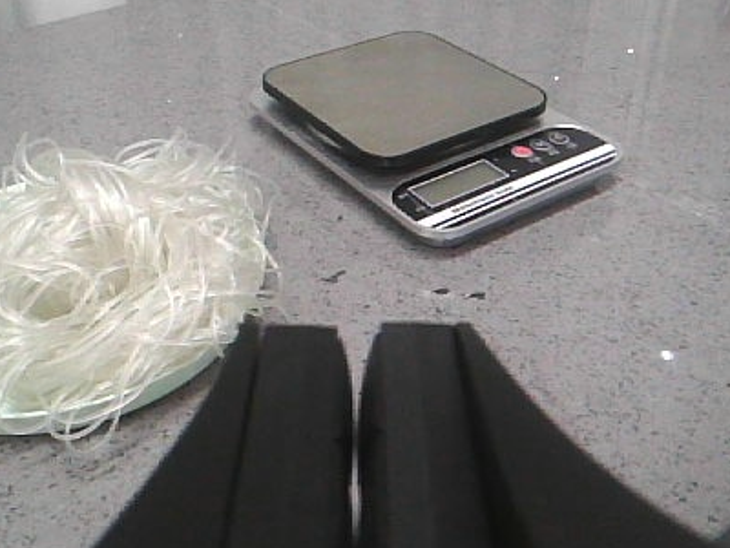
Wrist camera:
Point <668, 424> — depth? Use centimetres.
37.0 cm
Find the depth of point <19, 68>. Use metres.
0.672 m
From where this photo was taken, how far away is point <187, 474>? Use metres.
0.084 m
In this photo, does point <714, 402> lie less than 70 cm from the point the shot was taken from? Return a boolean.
true
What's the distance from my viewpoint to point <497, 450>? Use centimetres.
8.6 cm
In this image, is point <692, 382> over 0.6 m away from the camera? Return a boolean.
false
